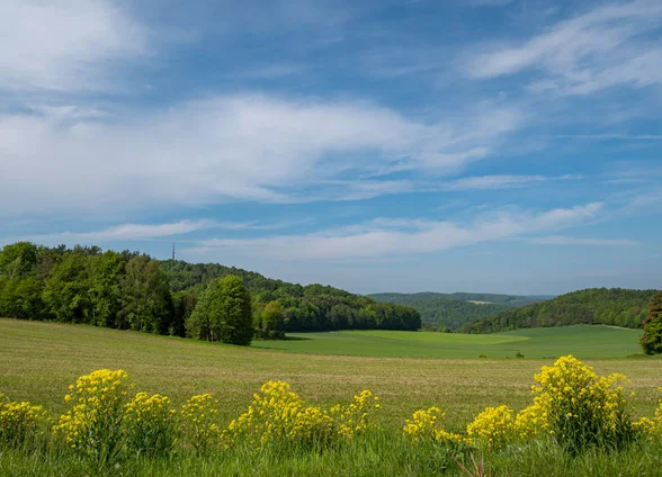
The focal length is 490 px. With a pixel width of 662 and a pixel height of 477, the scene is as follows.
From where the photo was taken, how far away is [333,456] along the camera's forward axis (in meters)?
5.85

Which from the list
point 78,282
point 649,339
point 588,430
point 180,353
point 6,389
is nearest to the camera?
point 588,430

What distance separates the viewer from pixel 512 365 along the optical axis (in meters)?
49.1

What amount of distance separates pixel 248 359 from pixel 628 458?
4414 cm

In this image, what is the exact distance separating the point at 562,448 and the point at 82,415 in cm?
597

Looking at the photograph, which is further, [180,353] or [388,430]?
[180,353]

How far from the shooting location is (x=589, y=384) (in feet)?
21.8

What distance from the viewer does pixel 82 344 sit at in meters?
47.4

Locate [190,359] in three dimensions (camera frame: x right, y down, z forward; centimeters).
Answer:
(-1234, 1066, 4289)

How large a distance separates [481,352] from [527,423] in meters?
76.9

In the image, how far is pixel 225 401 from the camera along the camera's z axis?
64.5ft

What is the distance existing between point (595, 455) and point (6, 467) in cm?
644

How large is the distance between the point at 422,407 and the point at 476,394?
6.79m

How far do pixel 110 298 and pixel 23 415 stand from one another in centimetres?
7242

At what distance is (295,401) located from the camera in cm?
714

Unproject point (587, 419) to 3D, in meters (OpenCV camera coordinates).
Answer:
(3.31, 2.34, 6.32)

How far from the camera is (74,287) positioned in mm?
73822

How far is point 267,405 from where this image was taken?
7.02 m

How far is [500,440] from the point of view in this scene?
690 cm

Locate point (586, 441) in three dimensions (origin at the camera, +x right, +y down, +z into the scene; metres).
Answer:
(3.16, 2.52, 6.06)

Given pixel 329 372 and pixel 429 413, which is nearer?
pixel 429 413

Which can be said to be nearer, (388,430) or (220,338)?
(388,430)

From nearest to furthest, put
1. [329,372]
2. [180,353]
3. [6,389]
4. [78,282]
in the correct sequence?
[6,389]
[329,372]
[180,353]
[78,282]
